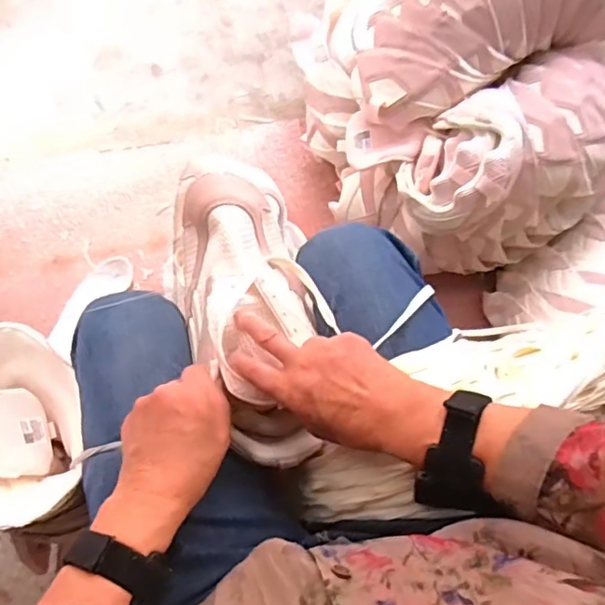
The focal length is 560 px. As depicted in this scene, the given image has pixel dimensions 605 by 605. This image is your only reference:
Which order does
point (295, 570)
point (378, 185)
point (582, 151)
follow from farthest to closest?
1. point (378, 185)
2. point (582, 151)
3. point (295, 570)

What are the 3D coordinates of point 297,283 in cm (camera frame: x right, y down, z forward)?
(-0.4, -1.6, 50.4)

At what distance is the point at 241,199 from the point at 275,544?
0.875ft

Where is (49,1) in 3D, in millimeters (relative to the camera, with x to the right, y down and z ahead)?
(-466, -554, 1056)

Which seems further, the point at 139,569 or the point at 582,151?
the point at 582,151

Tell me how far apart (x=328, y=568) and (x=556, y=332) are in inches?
21.23

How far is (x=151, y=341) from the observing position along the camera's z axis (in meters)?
0.46

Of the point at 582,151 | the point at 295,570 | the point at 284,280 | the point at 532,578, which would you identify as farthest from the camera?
the point at 582,151

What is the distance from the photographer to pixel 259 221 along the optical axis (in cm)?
47.8

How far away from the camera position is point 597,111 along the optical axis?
710mm

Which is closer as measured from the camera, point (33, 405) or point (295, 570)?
point (295, 570)

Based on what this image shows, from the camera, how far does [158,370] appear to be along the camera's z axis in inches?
17.57

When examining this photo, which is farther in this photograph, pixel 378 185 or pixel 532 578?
pixel 378 185

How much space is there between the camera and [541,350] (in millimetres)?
718

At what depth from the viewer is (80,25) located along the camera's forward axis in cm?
104.2

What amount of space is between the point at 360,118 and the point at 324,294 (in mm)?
343

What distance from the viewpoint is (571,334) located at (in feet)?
2.36

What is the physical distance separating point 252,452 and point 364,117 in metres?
0.46

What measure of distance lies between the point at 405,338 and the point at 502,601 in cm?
23.1

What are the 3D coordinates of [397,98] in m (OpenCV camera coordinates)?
(0.114, -0.245, 0.699)

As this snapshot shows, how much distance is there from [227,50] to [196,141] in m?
0.20

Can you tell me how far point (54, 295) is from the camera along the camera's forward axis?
89.1cm

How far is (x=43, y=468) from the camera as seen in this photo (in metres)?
0.49
